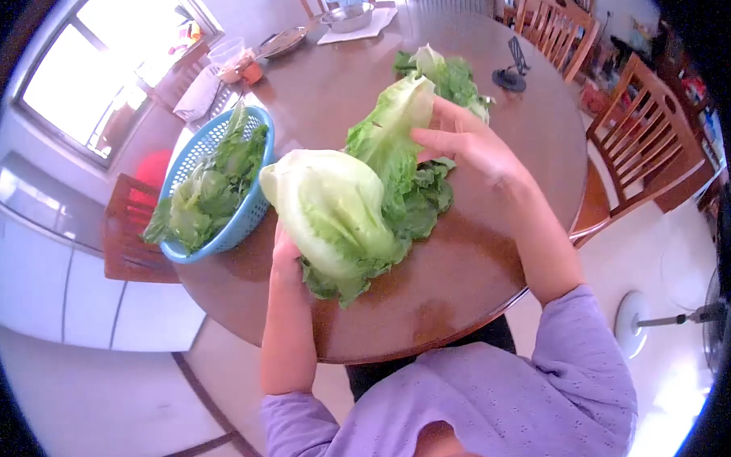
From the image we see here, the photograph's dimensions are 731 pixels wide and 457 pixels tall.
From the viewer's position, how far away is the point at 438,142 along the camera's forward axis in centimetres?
22.4

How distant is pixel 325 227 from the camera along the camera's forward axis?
0.548ft

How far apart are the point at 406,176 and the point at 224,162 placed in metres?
0.309

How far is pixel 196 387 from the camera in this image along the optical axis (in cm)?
106.8

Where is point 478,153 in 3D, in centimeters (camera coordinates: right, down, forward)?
(10.8, -7.3, 21.2)

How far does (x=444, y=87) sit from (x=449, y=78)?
0.028 metres

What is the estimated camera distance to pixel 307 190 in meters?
0.154

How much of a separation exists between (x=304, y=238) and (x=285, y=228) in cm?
1.5

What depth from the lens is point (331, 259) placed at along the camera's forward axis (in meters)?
0.186

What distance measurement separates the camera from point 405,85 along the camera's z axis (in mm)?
219

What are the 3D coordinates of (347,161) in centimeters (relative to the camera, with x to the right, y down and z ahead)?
(-1.3, -4.8, 17.4)

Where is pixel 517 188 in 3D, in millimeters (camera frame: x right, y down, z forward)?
(160, -44, 223)

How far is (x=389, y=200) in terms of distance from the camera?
0.814 feet

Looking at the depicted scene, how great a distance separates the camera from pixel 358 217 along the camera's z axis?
0.556 ft

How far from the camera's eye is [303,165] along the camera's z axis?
15.4cm
